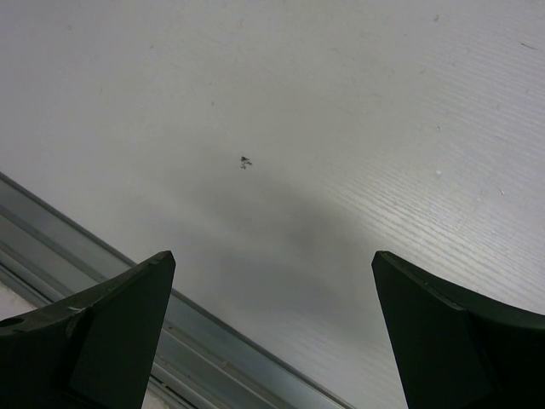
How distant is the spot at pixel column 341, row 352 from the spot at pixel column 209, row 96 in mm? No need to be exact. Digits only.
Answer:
217
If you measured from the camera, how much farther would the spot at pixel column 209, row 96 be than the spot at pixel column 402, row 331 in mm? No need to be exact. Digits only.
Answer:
150
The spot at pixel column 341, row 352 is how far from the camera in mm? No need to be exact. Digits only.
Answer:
237
